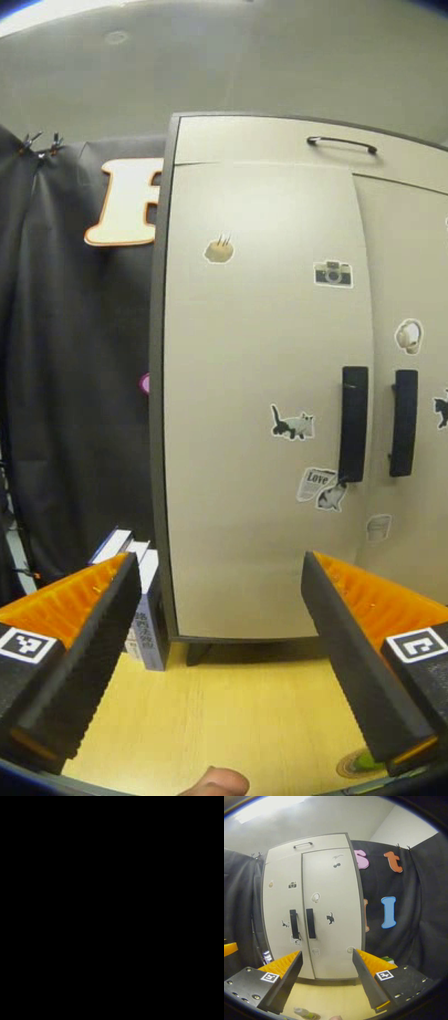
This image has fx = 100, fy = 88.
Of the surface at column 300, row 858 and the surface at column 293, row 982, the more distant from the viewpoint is the surface at column 300, row 858.
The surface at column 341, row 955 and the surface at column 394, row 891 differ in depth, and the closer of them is the surface at column 341, row 955.
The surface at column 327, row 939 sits 46 centimetres from the camera.
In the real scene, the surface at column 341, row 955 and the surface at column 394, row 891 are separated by 81 centimetres, point to point.
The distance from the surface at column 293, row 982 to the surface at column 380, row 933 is 95 centimetres.
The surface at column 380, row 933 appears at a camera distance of 88 centimetres.
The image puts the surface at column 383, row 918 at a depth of 87 centimetres.
